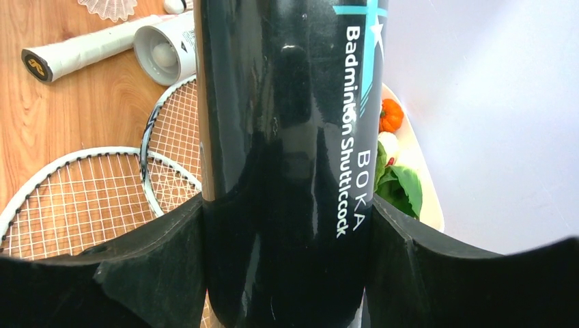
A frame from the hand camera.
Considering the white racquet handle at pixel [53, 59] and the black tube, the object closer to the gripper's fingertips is the black tube.
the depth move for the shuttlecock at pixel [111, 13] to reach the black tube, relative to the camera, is closer
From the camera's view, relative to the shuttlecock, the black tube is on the right.
